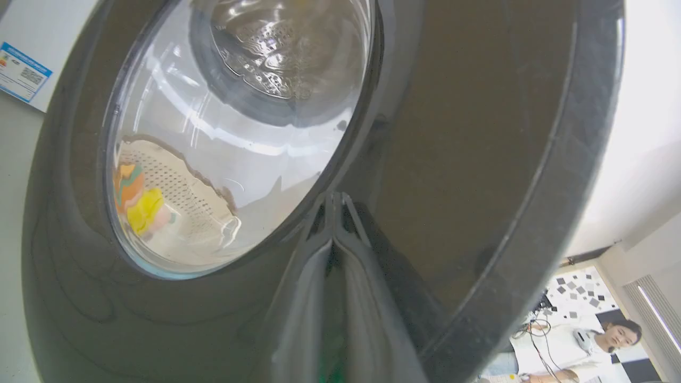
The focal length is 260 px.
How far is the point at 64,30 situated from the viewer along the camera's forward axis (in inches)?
14.68
